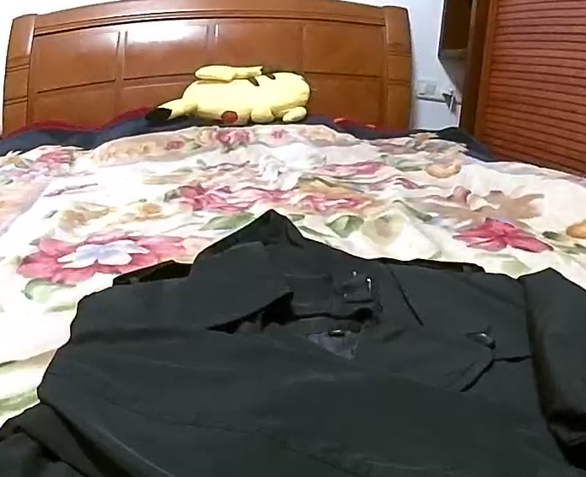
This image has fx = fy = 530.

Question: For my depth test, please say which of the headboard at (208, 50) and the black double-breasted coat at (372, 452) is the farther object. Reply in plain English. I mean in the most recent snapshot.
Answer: Depth comparison of the headboard at (208, 50) and the black double-breasted coat at (372, 452): the farther is the headboard.

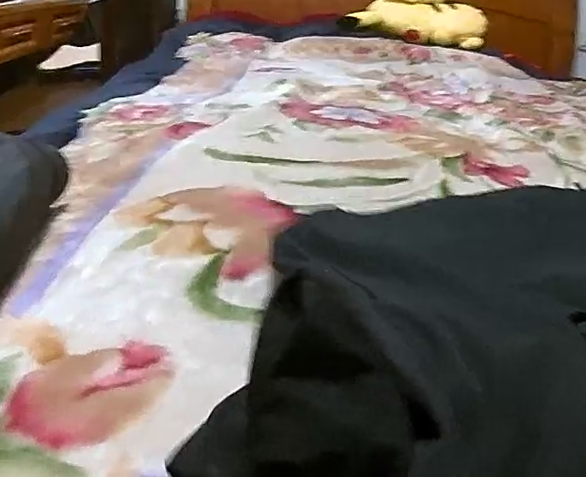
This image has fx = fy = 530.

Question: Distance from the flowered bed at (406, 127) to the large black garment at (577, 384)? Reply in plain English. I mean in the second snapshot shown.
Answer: Measured point to point, the large black garment at (577, 384) and the flowered bed at (406, 127) are 20.4 inches apart.

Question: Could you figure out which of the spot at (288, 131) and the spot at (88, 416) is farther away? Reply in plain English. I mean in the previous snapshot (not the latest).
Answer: Between the spot at (288, 131) and the spot at (88, 416), the object deeper in the scene is the spot at (288, 131).

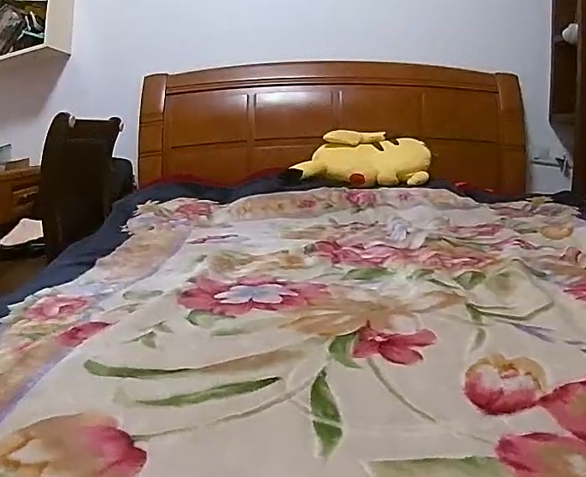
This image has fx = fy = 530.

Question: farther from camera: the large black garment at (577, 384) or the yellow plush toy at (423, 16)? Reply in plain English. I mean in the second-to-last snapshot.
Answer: Comparing the yellow plush toy at (423, 16) and the large black garment at (577, 384), the more distant object is the yellow plush toy.

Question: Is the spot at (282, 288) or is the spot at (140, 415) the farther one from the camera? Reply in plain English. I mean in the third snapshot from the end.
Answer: Out of the spot at (282, 288) and the spot at (140, 415), the one further from the camera is the spot at (282, 288).

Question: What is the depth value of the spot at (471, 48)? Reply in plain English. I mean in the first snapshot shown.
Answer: Seen from the camera, the spot at (471, 48) lies at a depth of 57.0 inches.

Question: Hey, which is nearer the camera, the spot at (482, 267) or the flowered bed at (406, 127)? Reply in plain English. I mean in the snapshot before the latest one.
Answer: Comparing the spot at (482, 267) with the flowered bed at (406, 127), the nearer to the camera is the spot at (482, 267).

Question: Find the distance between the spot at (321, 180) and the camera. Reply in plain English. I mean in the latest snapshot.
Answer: The depth at the spot at (321, 180) is 59.4 inches.

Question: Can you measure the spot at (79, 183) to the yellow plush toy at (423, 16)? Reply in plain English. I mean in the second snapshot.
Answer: The 3D distance between the spot at (79, 183) and the yellow plush toy at (423, 16) comes to 51.2 inches.

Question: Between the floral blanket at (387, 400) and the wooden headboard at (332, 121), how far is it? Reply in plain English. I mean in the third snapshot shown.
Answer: Between the wooden headboard at (332, 121) and the floral blanket at (387, 400), the distance is 55.5 inches.

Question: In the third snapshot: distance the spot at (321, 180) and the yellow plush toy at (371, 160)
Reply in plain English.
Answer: The real-world distance between the spot at (321, 180) and the yellow plush toy at (371, 160) is approximately 6.3 inches.

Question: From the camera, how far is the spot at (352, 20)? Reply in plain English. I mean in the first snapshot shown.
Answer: From where the picture was taken, the spot at (352, 20) is about 64.5 inches away.

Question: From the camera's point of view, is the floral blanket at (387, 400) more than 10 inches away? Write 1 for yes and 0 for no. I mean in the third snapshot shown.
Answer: 1

